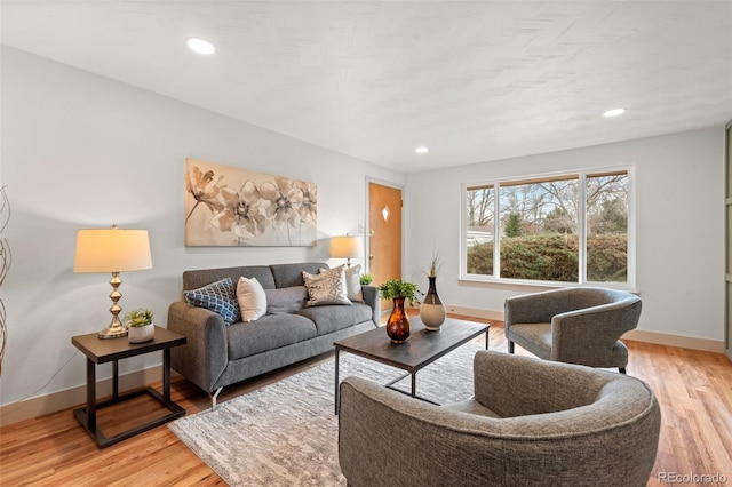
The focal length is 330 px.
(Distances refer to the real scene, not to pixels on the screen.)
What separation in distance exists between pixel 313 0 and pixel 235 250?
2.28m

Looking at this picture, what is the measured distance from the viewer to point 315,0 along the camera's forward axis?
1.62 metres

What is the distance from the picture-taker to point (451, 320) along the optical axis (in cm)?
274

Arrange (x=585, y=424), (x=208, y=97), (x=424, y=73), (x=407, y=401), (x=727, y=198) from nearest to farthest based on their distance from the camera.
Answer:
(x=585, y=424) → (x=407, y=401) → (x=424, y=73) → (x=208, y=97) → (x=727, y=198)

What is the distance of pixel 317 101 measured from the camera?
9.03ft

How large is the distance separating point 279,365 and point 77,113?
2.31m

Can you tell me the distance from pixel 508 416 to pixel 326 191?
332cm

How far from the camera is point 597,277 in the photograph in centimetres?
405

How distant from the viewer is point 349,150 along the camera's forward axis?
13.9 feet

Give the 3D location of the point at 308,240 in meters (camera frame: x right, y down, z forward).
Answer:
(-0.69, -0.03, 3.88)

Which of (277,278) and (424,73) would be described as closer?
(424,73)

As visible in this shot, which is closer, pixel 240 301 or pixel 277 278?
pixel 240 301

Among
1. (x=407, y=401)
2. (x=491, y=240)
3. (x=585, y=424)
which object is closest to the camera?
(x=585, y=424)

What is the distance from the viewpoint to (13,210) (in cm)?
204

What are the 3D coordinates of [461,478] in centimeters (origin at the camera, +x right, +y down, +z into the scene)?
(21, 51, 70)

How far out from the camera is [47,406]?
2.14 m

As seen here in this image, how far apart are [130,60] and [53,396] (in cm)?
229

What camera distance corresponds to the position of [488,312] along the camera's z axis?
473 centimetres

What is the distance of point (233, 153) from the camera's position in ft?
10.4

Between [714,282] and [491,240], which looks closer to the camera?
[714,282]

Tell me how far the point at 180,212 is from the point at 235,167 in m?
0.68

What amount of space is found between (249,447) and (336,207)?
2.98 metres

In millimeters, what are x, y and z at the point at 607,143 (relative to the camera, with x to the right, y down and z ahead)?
(2878, -1191, 3883)
